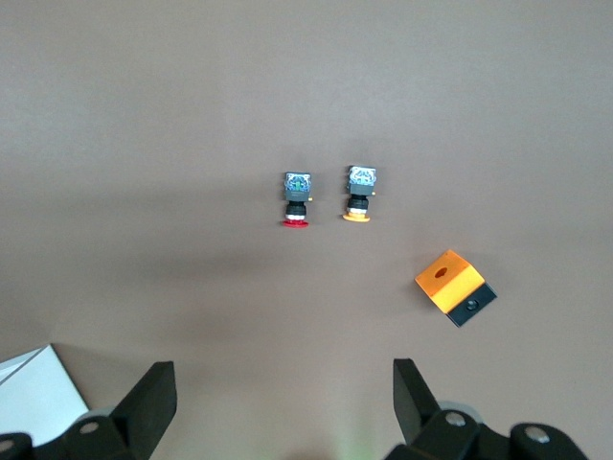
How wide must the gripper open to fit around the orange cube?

roughly 3.6 inches

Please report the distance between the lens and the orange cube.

Roughly 19.9 inches.

